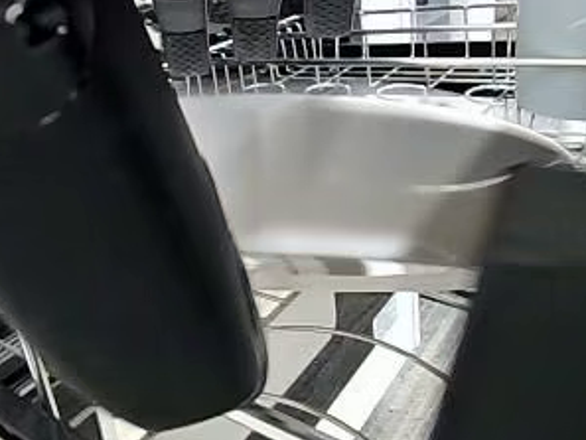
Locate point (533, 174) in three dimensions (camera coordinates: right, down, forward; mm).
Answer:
(38, -8, 103)

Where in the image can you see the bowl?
(364,168)

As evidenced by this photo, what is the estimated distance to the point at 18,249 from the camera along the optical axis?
5.8 centimetres

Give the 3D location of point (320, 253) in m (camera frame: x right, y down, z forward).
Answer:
(0.006, 0.007, 0.137)

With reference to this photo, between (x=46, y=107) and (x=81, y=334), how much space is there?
3.0 cm

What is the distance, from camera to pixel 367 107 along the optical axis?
138mm

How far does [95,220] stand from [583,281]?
2.60 inches

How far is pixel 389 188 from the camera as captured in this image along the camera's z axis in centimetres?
13.7

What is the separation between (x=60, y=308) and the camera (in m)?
0.065

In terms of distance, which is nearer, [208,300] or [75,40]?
[75,40]

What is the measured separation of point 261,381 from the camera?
8.8cm

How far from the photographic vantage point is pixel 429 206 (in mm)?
135

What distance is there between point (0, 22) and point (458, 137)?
10.8 cm

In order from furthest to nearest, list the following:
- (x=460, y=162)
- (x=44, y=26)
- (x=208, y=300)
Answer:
(x=460, y=162)
(x=208, y=300)
(x=44, y=26)

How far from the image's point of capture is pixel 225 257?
0.076 metres

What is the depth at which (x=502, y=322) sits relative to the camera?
0.302 feet

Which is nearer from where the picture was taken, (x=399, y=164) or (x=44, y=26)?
(x=44, y=26)

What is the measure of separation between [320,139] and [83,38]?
0.092 m
